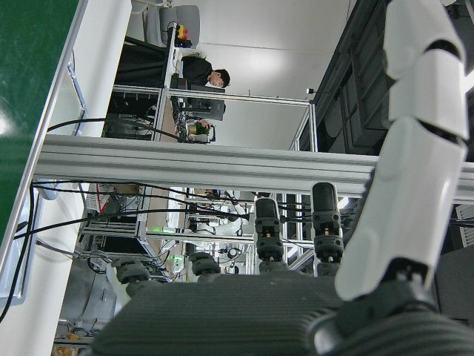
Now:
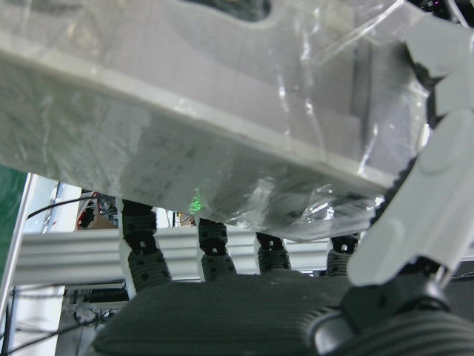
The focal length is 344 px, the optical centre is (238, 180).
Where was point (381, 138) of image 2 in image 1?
out of view
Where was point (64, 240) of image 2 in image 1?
[83, 144]
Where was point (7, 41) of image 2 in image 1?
out of view
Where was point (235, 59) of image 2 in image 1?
out of view
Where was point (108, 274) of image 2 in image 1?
[120, 176]
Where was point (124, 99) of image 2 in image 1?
out of view
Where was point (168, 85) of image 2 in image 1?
out of view
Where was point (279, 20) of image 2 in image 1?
out of view
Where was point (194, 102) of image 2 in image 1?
out of view
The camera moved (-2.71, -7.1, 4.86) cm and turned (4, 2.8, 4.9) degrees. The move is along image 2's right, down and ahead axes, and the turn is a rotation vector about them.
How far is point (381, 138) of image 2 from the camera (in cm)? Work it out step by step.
Match in image 1: out of view, so can't triangulate
Depth by eye ≈ 11.0 cm
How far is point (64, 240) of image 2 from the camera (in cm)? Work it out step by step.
Match in image 1: (83, 144)
Lens distortion: small
Without the rotation = (83, 144) rotated by (-4, -2.8, -4.9) degrees = (61, 182)
Shift in y = 182 − 240 = -58 px
Pixels from centre = 182 − 180 = 2 px
Depth = (focal length × move down − pixels from centre × move ahead) / shift = (344 × (-7.1) − 2 × 4.86) / (-58) = (-2442.4 − 9.72) / (-58) = -2452.12 / (-58) = 42.3 cm
